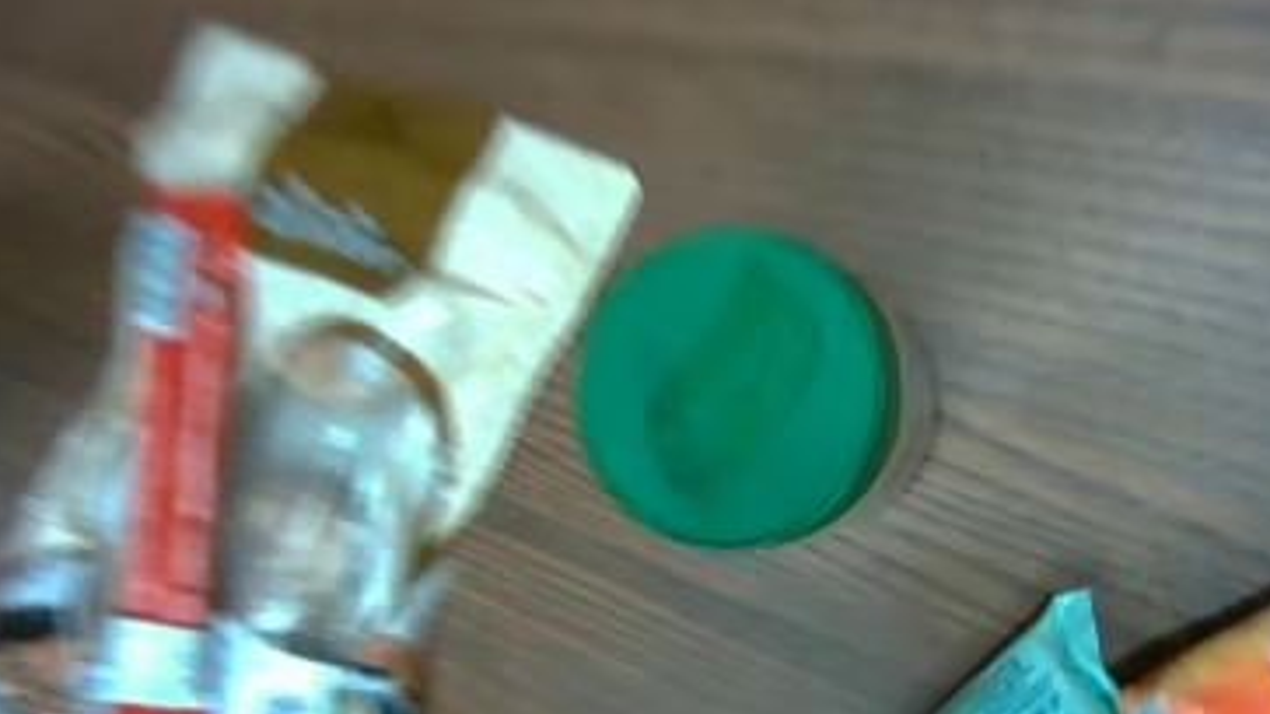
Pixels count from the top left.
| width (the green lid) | 6.4 cm |
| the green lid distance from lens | 22.3 cm |
